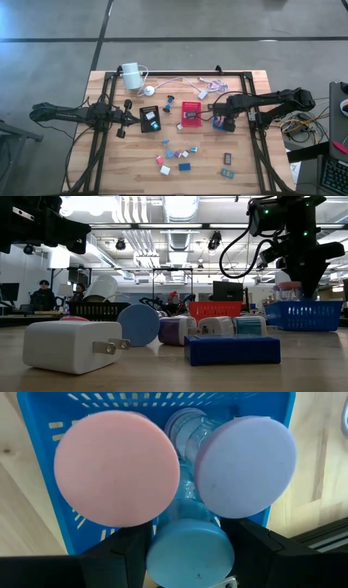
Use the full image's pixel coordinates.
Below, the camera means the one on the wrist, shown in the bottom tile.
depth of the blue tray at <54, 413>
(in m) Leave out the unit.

0.097

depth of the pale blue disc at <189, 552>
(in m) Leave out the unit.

0.077

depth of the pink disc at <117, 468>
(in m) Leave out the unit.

0.060

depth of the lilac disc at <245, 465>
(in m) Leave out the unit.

0.067

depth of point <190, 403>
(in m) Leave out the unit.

0.140

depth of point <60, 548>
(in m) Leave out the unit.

0.184

